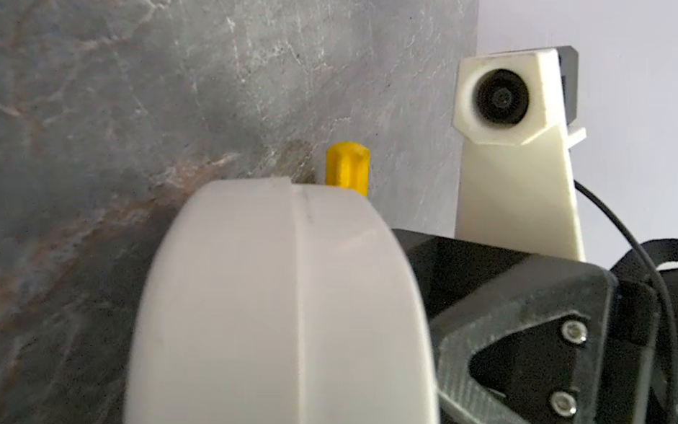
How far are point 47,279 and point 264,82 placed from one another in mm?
93

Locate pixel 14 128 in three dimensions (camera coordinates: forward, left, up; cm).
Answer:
(8.0, 6.0, 1.4)

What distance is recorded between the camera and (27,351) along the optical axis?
0.288ft

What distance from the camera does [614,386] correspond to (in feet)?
0.555

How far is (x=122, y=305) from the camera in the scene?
0.110 meters

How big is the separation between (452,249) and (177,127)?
0.372 ft

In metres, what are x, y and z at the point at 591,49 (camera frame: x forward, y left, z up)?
(0.573, -0.269, 0.168)

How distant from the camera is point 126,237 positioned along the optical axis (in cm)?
10.9

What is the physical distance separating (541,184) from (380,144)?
4.35 inches

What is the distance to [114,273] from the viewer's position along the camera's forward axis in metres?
0.107

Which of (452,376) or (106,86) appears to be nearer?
(106,86)

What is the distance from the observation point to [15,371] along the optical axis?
86mm

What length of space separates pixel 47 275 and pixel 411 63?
279mm

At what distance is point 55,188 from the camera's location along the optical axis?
0.294ft

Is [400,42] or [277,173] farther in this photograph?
[400,42]

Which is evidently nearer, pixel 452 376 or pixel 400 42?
pixel 452 376

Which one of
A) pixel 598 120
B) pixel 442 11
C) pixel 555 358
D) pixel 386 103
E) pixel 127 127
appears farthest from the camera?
pixel 598 120

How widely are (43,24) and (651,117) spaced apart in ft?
2.047

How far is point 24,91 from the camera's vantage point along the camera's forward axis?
0.267 feet

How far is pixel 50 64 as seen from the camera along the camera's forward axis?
0.086 meters

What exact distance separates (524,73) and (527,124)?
0.017 m

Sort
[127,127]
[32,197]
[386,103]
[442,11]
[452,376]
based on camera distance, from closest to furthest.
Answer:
[32,197], [127,127], [452,376], [386,103], [442,11]

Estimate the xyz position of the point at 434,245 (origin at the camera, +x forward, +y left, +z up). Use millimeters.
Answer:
(193, -34, -11)
